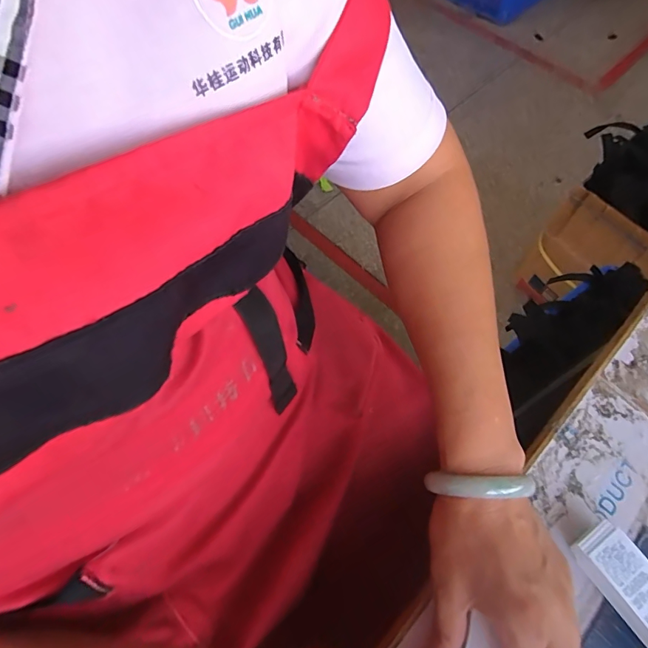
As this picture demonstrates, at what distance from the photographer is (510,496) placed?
9.73 inches

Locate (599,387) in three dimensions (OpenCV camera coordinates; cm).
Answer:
(24.2, 5.6, 35.0)

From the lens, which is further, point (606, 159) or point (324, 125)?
point (606, 159)

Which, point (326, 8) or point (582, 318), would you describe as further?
point (582, 318)

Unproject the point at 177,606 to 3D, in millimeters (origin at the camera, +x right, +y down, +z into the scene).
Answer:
(-106, 207, 314)

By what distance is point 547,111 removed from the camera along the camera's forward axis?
5.394ft

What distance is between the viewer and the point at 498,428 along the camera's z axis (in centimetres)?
26.0

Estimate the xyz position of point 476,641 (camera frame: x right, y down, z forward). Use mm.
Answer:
(93, 192, 246)

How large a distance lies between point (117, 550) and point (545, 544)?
25.5 centimetres

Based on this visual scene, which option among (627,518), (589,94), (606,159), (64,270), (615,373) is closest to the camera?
(64,270)

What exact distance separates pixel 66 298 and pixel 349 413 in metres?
0.26

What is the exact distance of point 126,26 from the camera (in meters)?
0.16

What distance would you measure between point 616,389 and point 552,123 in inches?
64.58

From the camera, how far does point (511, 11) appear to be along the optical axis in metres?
1.80

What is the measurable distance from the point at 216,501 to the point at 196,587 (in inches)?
3.40

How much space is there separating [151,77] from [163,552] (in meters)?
0.26

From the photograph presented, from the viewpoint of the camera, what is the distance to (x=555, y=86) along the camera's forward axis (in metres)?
1.71

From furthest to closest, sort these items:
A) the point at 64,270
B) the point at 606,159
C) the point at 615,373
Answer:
1. the point at 606,159
2. the point at 615,373
3. the point at 64,270

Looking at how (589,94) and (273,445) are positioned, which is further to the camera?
(589,94)

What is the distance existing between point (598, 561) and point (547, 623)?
0.279 ft

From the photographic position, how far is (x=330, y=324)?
0.41 metres

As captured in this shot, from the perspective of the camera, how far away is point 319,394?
374mm

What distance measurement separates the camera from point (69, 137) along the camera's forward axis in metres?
0.17
